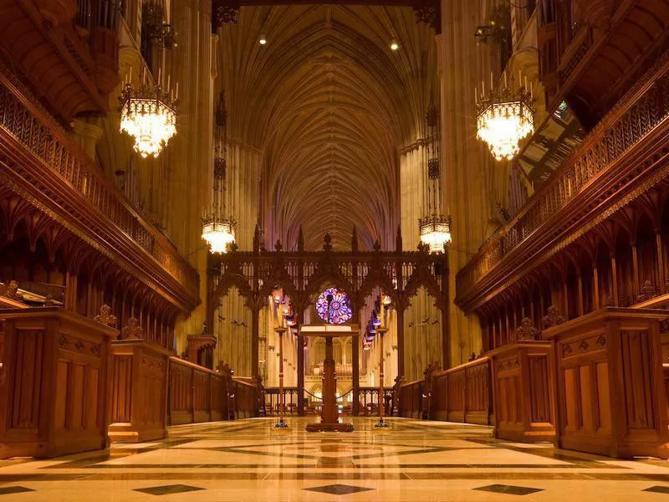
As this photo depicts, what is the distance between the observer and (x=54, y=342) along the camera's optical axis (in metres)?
5.54

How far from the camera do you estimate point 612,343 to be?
5.42 metres

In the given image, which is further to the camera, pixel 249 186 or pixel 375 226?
pixel 375 226

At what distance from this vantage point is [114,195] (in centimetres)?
1309

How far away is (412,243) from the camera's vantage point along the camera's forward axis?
95.2 feet

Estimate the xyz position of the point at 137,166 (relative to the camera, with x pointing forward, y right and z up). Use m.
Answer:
(19.59, -5.09, 2.19)

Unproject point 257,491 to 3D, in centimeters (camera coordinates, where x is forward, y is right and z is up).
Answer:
(355, -36, -112)

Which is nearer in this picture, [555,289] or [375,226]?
[555,289]

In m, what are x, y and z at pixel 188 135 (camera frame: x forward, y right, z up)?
(21.03, -4.05, 3.21)

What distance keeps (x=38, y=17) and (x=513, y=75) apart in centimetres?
1035

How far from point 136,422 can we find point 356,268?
13992 millimetres

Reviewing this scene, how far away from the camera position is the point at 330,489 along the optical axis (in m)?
3.62

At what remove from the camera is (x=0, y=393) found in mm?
5512

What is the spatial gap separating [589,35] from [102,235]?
8.18m

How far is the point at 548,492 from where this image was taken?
11.5ft

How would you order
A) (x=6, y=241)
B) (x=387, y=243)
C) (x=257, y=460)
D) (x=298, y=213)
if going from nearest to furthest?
(x=257, y=460), (x=6, y=241), (x=387, y=243), (x=298, y=213)

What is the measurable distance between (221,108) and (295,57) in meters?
6.06

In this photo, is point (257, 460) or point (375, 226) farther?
point (375, 226)

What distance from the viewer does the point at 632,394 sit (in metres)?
5.42

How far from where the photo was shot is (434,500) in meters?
3.20

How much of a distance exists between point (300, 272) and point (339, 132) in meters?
21.8

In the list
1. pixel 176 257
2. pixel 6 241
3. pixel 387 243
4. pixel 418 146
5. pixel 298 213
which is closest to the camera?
pixel 6 241

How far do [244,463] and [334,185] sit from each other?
1782 inches
